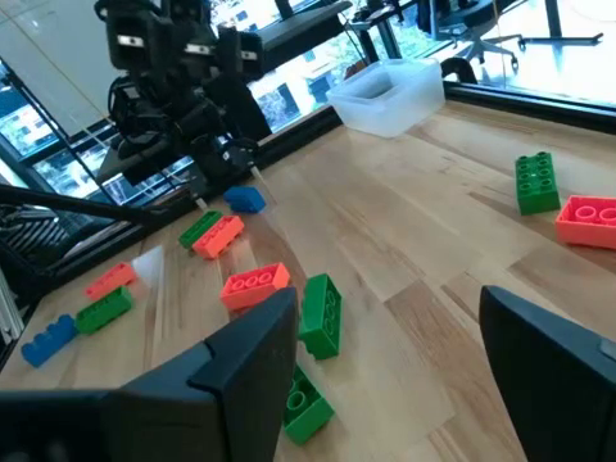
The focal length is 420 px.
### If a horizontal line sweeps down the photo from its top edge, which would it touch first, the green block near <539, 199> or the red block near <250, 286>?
The green block

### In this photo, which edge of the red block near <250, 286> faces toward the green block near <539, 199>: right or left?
Right

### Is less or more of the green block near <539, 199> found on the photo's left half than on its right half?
Less

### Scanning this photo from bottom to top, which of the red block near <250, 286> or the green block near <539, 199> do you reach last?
The green block

